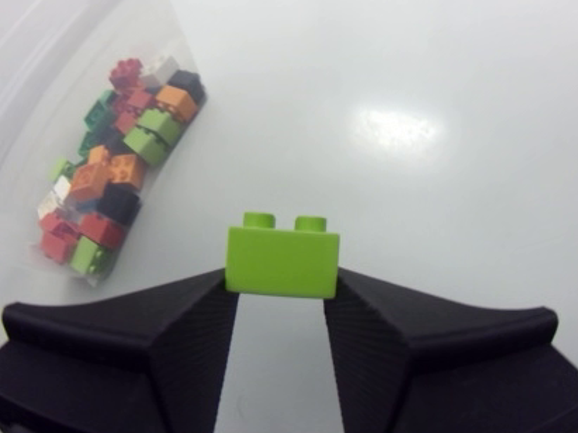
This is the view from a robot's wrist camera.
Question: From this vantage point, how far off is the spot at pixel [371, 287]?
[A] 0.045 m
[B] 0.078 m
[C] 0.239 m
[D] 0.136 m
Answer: [B]

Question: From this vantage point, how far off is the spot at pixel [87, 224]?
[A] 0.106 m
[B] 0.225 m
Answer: [B]

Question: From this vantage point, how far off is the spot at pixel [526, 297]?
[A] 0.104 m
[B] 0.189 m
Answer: [B]

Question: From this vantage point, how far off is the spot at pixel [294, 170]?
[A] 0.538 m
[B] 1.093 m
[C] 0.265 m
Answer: [C]

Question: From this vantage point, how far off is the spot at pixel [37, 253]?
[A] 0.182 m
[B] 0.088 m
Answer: [A]

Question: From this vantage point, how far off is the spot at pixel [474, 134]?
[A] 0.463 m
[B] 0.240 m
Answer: [B]

